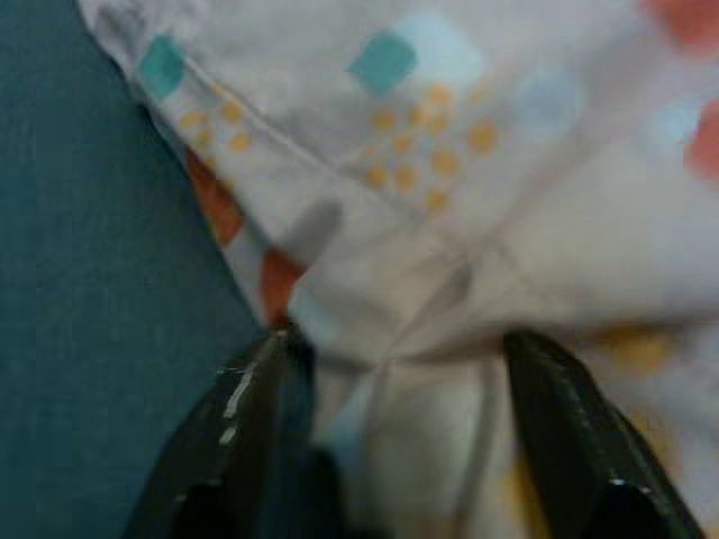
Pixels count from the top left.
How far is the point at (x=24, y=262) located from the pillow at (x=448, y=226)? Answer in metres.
about 0.119 meters
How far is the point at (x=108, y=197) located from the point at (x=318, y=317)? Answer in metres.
about 0.099 meters
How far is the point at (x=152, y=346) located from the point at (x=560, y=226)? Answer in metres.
about 0.116 meters
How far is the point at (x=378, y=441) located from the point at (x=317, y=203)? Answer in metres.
about 0.060 meters
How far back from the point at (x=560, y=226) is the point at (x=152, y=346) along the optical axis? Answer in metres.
about 0.041 meters
